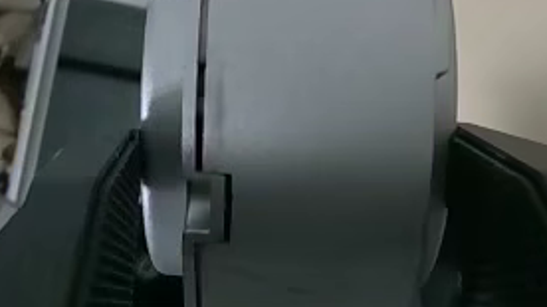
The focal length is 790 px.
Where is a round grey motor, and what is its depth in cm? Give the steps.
Position in the image: (298, 64)
Edges: (143, 108), (454, 108)
Apparent size = 454 - 143 = 311 px
Actual size ≈ 3.6 cm
Depth = focal length × actual size / apparent size = 790 × 3.6 / 311 = 9.1 cm
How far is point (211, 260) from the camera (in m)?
0.089
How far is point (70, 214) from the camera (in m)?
0.073
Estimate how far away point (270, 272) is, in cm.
8.9
